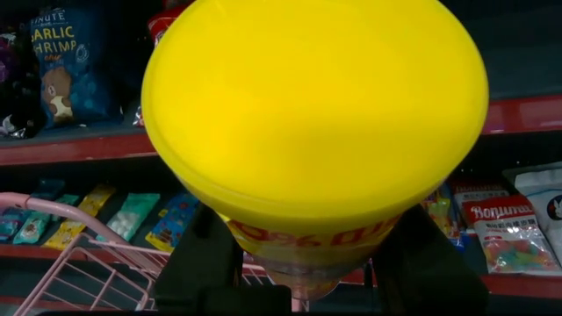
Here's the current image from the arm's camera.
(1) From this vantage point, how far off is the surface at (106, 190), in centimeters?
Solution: 105.6 cm
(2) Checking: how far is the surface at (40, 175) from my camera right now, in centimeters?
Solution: 120.2 cm
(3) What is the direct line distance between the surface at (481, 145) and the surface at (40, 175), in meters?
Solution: 1.601 m
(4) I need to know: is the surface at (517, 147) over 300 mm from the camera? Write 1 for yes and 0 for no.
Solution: 1
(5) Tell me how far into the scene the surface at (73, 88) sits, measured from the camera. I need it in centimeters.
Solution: 52.7 cm
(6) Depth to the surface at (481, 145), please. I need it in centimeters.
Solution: 70.9 cm
